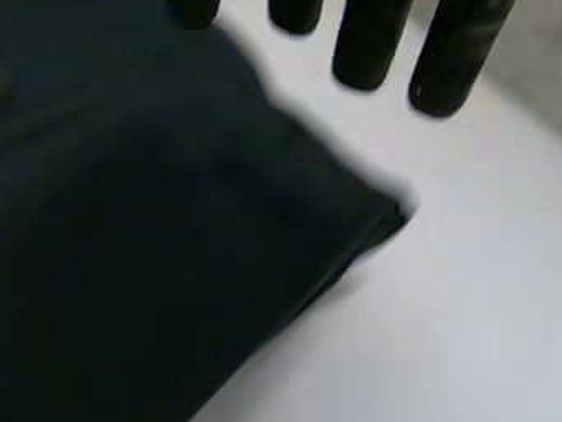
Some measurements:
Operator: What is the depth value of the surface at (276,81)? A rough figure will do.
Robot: The surface at (276,81) is at a depth of 17 inches.
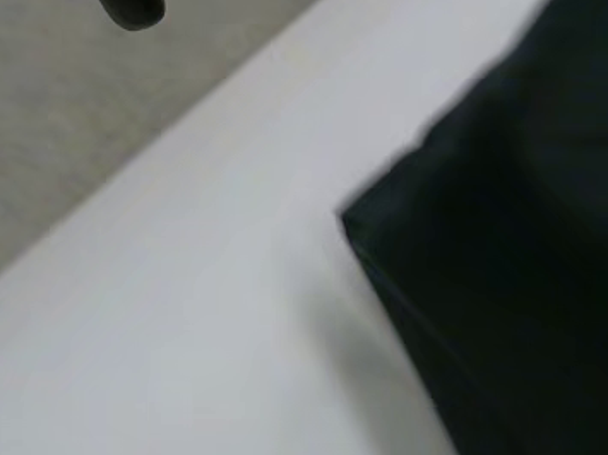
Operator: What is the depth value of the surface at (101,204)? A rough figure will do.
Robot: The surface at (101,204) is at a depth of 24 inches.
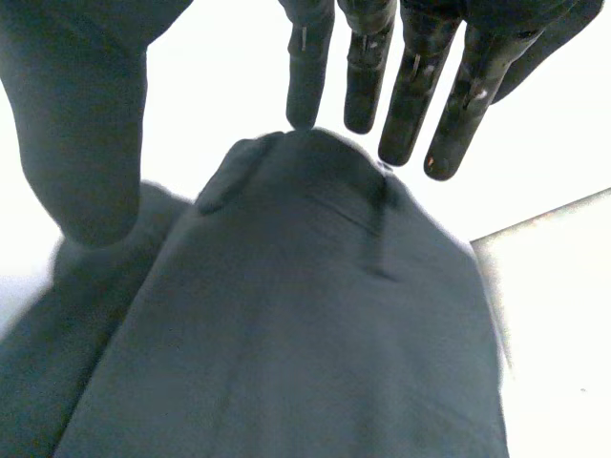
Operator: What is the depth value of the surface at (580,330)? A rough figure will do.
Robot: The surface at (580,330) is at a depth of 25 inches.
